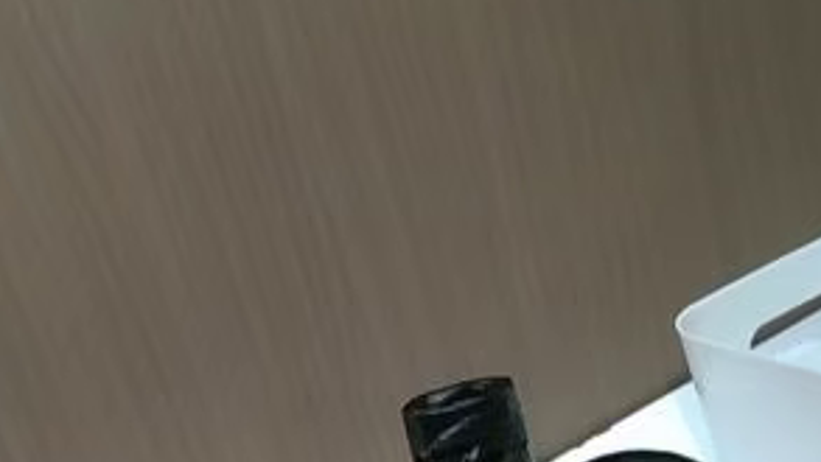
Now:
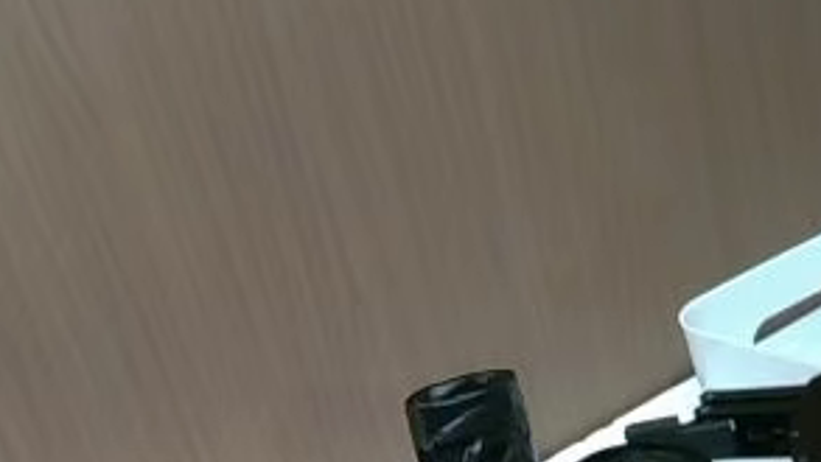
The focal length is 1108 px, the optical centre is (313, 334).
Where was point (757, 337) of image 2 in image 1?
[754, 342]
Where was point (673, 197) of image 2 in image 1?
[670, 202]
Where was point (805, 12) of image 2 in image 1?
[801, 18]
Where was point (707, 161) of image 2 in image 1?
[704, 166]
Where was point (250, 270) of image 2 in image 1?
[248, 277]
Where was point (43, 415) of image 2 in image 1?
[42, 423]
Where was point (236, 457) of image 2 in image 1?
out of view
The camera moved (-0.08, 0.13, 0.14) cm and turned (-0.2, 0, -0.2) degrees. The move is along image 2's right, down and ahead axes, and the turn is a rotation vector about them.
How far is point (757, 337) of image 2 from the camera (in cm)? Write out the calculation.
Match in image 1: (754, 342)
Lens distortion: small
Corrected for the turn = (754, 342) rotated by (0.2, 0, 0.2) degrees = (754, 340)
Parallax in x = 754 - 757 = -3 px, too small to triangulate
Depth ≈ 59.8 cm
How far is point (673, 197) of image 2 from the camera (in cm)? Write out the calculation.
Match in image 1: (670, 202)
Lens distortion: small
Corrected for the turn = (670, 202) rotated by (0.2, 0, 0.2) degrees = (671, 199)
Parallax in x = 671 - 673 = -2 px, too small to triangulate
Depth ≈ 71.1 cm
